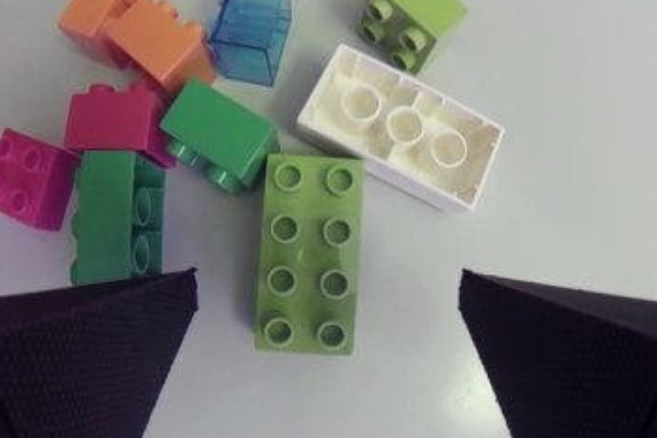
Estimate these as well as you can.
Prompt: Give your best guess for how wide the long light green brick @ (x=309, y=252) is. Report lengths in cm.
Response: 3.0 centimetres.

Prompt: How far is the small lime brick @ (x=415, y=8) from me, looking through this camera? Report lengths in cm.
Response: 13.5 centimetres.

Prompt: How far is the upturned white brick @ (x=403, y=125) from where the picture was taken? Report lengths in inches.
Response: 5.6 inches.

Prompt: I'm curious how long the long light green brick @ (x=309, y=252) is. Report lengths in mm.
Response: 61 millimetres.

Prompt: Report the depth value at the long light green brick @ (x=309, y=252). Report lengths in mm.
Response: 129 millimetres.

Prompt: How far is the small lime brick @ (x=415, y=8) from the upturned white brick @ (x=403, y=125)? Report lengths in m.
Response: 0.040 metres.

